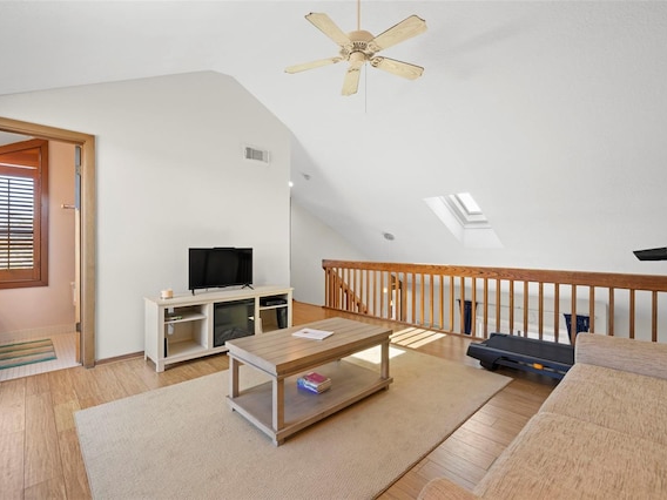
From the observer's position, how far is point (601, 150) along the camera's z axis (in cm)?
317

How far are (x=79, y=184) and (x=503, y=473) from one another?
381cm

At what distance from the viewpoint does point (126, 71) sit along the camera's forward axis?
2791 millimetres

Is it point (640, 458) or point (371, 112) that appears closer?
point (640, 458)

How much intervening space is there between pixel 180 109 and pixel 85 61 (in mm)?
1264

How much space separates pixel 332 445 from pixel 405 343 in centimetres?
207

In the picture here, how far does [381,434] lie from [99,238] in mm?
2992

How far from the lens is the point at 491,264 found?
18.1 feet

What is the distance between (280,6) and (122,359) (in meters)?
3.44

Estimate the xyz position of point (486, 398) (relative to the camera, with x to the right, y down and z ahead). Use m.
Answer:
(1.14, 1.11, 2.48)

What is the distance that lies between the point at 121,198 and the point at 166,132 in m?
0.86

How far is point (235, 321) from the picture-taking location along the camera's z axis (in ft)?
11.8

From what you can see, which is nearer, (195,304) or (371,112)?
(195,304)

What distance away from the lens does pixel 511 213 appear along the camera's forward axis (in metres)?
4.39

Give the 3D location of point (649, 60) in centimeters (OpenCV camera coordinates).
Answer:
(232, -139, 245)

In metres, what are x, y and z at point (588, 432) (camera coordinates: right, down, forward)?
(0.97, 0.69, 1.26)

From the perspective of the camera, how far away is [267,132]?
4.40 metres

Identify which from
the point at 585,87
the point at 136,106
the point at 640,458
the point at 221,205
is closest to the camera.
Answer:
the point at 640,458

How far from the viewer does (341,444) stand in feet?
6.29

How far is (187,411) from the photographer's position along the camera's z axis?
2297 mm

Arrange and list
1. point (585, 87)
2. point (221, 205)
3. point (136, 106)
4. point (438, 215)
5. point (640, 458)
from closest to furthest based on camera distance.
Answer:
point (640, 458)
point (585, 87)
point (136, 106)
point (221, 205)
point (438, 215)

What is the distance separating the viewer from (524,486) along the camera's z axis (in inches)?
38.1

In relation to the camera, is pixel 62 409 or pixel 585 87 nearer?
pixel 62 409
